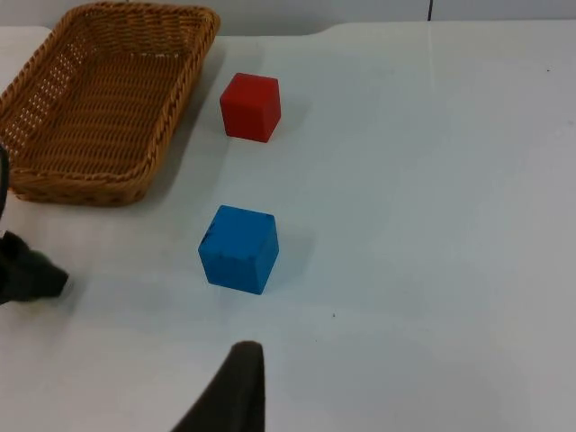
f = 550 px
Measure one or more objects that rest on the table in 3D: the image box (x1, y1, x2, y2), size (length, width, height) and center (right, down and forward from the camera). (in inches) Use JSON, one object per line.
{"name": "blue cube", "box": [198, 205, 279, 294], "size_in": [2.0, 2.0, 2.0], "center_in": [-1.5, 1.2, 17.9]}

